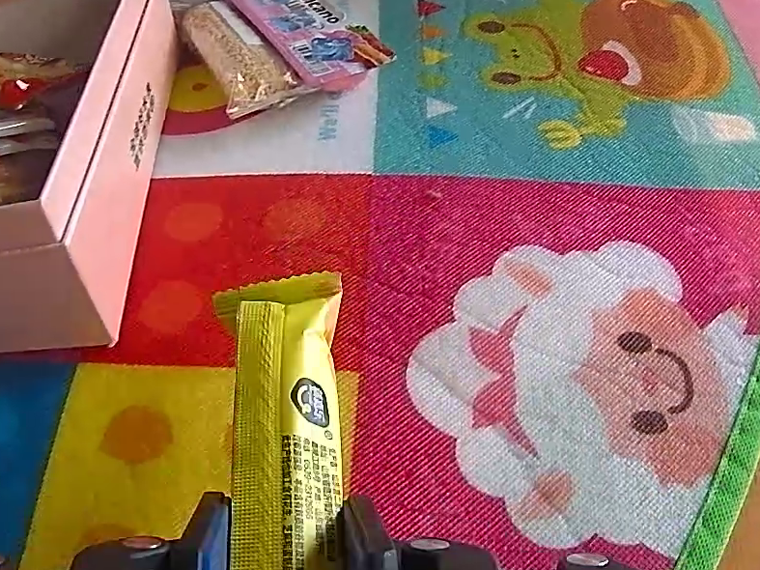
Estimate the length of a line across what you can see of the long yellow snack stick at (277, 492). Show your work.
Actual size ~ 2.0 cm
Endpoints: (230, 493), (344, 491)
Apparent size = sqrt((344 - 230)**2 + (493 - 491)**2) = 114 px
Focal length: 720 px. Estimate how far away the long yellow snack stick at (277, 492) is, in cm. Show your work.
Depth = focal length * actual size / apparent size = 720 * 2.0 / 114 = 12.6 cm
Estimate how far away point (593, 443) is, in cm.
20.7
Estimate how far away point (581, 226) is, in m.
0.259
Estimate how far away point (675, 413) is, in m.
0.208
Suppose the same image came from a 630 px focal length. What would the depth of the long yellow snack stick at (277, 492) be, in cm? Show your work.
Depth = focal length * actual size / apparent size = 630 * 2.0 / 114 = 11.1 cm
